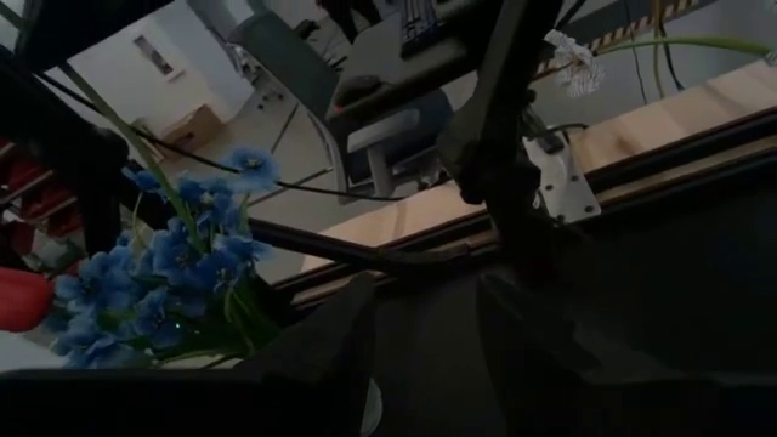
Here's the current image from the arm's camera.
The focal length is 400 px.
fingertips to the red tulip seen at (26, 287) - 8.8 in
